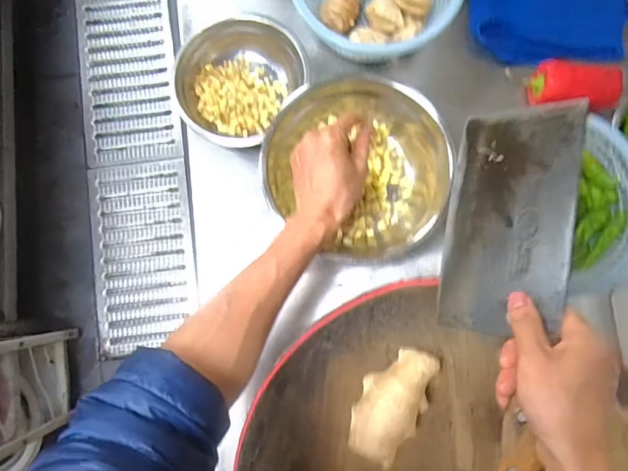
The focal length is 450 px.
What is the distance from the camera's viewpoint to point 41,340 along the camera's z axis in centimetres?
108.4

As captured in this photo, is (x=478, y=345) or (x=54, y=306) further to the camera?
(x=54, y=306)

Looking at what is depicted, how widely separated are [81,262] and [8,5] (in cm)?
72.4

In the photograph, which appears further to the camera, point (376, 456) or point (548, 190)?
point (376, 456)

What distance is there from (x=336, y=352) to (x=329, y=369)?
0.019 m

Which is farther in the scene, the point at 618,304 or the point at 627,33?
the point at 627,33

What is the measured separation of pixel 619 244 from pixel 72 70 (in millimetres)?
1496

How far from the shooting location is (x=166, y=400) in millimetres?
270

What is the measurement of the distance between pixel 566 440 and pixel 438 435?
193mm

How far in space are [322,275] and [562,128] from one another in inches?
11.89

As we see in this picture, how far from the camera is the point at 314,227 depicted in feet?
1.335

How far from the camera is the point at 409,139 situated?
0.595 m

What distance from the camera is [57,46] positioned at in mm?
1467

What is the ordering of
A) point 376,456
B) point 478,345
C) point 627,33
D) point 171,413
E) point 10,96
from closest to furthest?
point 171,413 → point 376,456 → point 478,345 → point 627,33 → point 10,96

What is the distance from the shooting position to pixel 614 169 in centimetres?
51.1

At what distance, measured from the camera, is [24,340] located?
40.71 inches

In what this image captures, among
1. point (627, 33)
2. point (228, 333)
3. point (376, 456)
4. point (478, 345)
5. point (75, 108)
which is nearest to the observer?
point (228, 333)

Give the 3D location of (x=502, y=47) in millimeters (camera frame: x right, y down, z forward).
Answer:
(238, -238, 578)

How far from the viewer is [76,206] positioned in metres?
1.329

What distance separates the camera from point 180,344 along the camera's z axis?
308 mm

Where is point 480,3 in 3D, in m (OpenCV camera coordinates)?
(0.211, -0.294, 0.581)

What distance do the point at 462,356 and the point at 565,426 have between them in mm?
181

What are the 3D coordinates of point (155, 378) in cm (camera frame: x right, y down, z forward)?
(-9.8, 8.8, 27.9)
